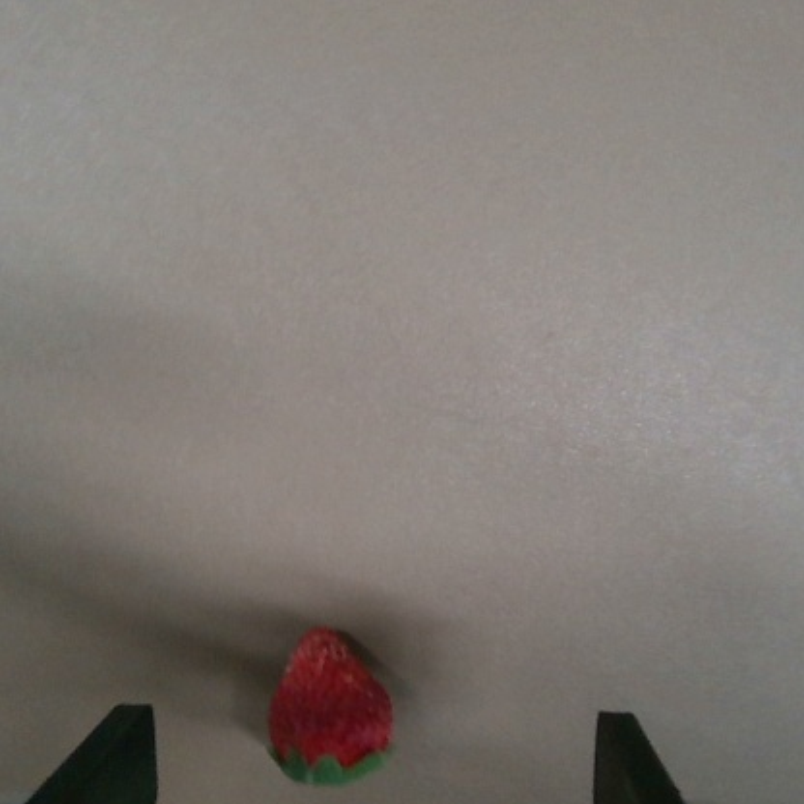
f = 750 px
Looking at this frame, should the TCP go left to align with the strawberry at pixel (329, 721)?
Yep.
